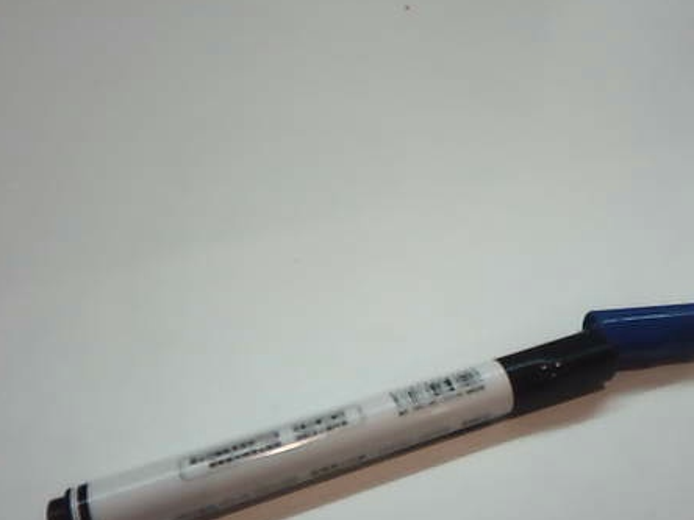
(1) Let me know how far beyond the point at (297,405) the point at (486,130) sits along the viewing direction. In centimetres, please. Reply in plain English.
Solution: By about 8.4 cm.
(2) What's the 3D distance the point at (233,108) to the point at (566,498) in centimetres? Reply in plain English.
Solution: That's roughly 19.5 cm.
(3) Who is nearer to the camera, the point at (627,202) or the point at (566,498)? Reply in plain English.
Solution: The point at (566,498) is nearer the lens.
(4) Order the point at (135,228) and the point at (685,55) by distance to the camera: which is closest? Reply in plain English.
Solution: Should be the point at (135,228).
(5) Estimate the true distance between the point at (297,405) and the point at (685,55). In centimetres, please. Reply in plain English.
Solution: Close to 23.7 cm.
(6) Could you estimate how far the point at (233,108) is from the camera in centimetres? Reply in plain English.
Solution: Close to 28.9 cm.
